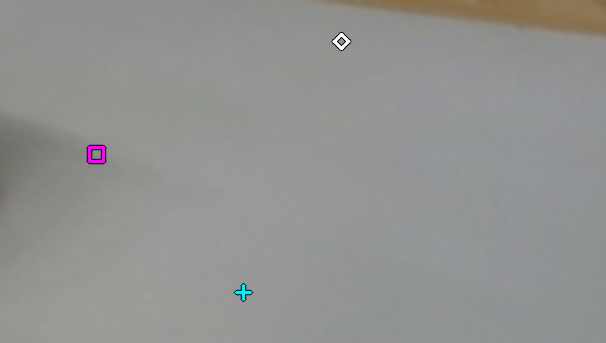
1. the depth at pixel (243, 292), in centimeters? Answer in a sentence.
I'd estimate 23 cm.
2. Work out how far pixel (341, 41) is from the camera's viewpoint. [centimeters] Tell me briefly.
38 cm from the camera.
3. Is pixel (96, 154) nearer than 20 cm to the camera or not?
no
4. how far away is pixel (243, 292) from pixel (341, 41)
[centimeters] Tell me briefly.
approx 19 cm
